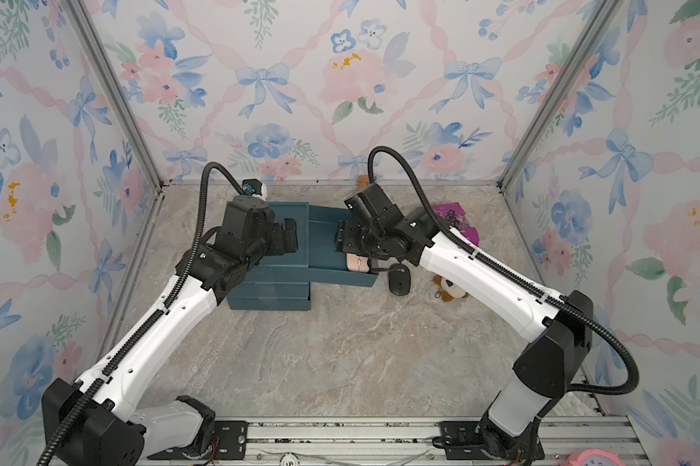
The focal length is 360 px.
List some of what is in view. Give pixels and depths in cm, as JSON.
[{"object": "aluminium base rail", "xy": [408, 445], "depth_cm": 76.7}]
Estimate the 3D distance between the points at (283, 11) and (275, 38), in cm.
6.7
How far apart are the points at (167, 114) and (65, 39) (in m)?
0.303
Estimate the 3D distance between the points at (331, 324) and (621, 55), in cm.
91.0
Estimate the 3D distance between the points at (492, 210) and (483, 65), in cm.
44.8
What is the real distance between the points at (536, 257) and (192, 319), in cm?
105.5
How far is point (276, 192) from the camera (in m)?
1.214
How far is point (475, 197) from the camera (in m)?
1.206
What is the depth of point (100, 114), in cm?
95.5
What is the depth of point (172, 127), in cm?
110.7
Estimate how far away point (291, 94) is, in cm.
102.8
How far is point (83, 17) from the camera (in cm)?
83.2
